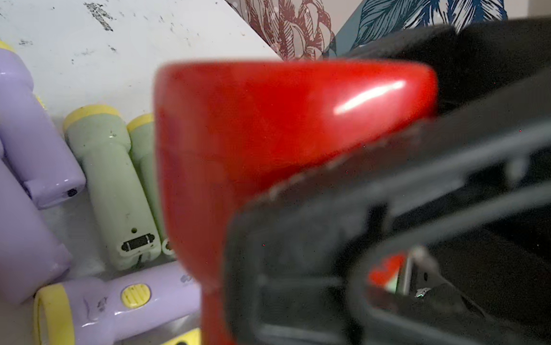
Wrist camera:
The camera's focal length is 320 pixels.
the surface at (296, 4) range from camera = 0.625 m.
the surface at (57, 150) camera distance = 0.225 m.
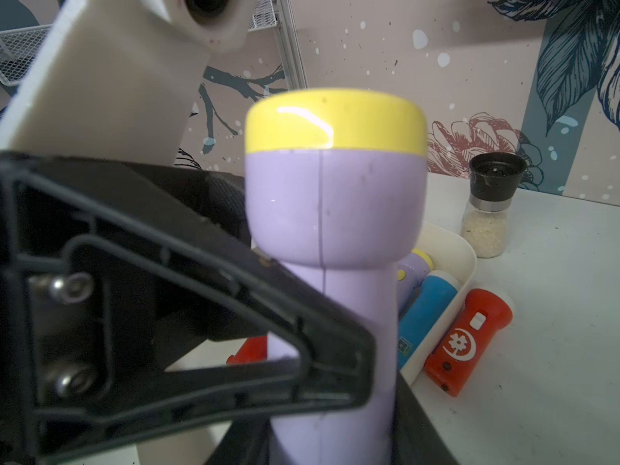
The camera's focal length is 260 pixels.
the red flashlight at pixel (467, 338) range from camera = 0.255 m.
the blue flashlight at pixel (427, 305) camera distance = 0.289 m.
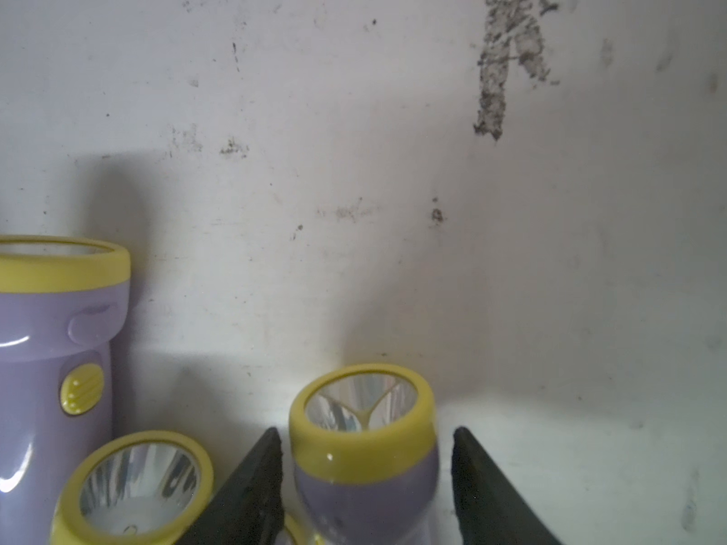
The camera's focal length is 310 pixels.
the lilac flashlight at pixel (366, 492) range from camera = 0.078 m.
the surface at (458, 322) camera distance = 0.114 m.
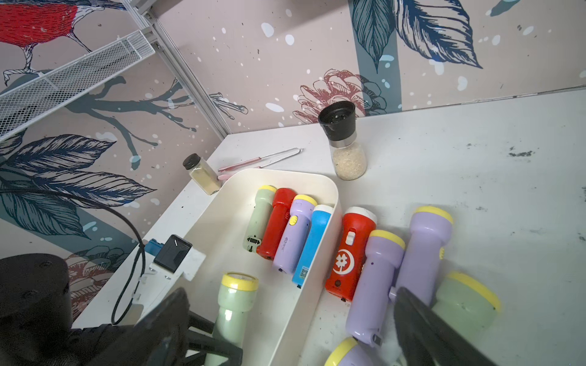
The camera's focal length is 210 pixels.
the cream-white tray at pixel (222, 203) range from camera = 0.423 m.
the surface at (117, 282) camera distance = 0.482 m.
